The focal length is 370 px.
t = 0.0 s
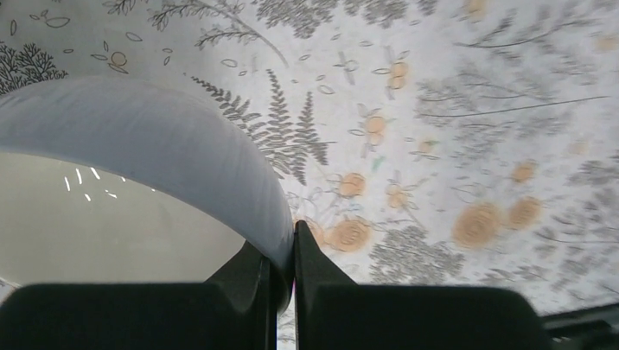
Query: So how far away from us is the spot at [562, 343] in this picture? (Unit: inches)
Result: 14.8 in
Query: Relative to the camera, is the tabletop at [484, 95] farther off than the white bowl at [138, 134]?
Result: yes
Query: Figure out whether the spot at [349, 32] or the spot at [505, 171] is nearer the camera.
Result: the spot at [349, 32]
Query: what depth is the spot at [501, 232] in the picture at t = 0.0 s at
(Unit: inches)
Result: 12.2 in
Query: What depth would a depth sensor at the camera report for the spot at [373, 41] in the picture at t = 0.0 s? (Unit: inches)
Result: 8.9 in
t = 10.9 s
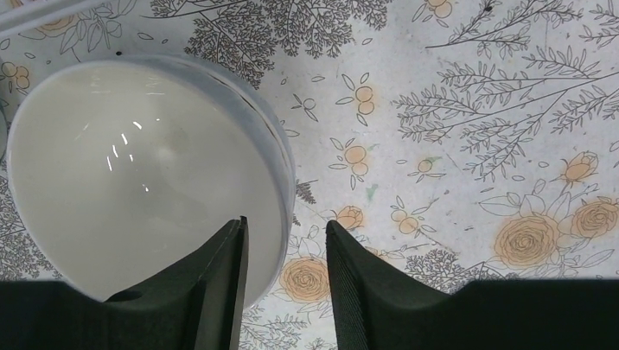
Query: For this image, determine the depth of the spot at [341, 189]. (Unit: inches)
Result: 9.3 in
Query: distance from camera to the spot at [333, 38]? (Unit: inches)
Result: 8.0 in
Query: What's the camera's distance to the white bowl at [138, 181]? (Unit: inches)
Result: 7.4 in
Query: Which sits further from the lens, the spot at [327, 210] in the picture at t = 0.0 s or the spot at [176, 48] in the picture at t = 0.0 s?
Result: the spot at [327, 210] in the picture at t = 0.0 s
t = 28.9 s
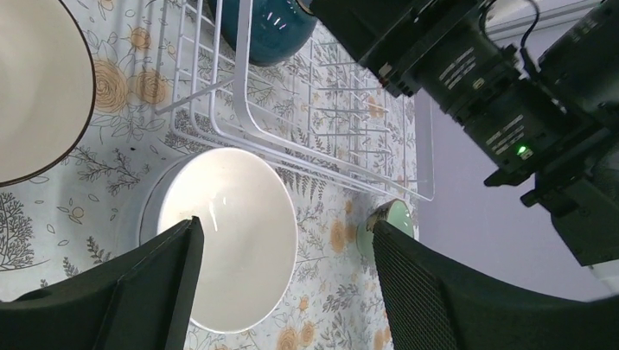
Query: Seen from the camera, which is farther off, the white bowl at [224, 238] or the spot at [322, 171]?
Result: the spot at [322, 171]
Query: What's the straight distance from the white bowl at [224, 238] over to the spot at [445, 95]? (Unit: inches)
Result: 7.8 in
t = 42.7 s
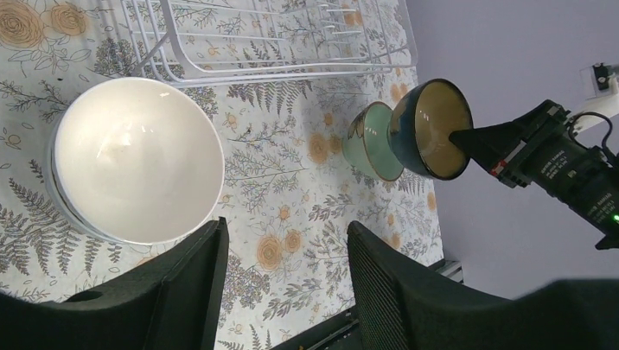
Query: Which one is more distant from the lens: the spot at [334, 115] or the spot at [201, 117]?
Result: the spot at [334, 115]
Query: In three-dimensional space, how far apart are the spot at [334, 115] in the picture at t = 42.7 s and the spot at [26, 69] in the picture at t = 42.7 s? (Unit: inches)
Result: 15.6 in
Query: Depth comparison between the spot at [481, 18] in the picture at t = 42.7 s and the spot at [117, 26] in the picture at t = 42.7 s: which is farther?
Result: the spot at [481, 18] in the picture at t = 42.7 s
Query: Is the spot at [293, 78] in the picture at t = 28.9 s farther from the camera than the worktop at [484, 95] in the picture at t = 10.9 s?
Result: yes
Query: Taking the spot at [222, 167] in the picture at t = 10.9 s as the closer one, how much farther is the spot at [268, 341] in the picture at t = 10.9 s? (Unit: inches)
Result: 3.5 in
